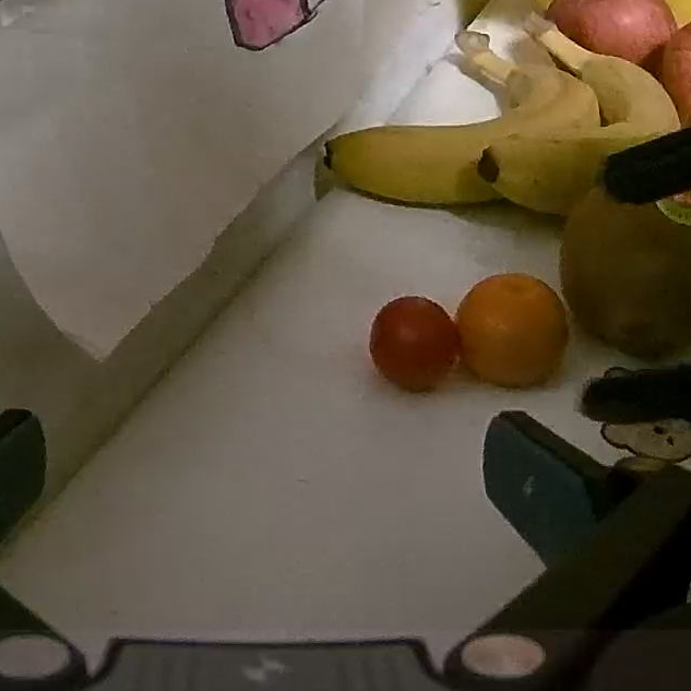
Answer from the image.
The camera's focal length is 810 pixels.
Query: If you extend the line from the cherry tomato @ (413, 343) through the kiwi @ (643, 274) beyond the kiwi, does it keep heading left or right horizontally?
Result: right
Query: If the gripper were directly over the kiwi but should be over the cherry tomato @ (413, 343), which way should it shift to correct the error, right or left?
Result: left
